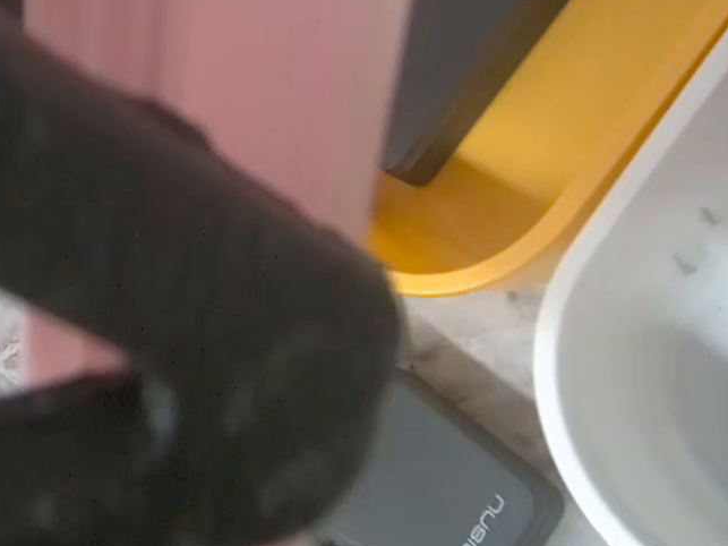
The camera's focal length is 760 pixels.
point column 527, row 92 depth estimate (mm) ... 304
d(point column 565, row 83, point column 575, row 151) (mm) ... 24
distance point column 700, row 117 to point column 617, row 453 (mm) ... 81
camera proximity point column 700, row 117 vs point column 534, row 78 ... point column 700, row 117
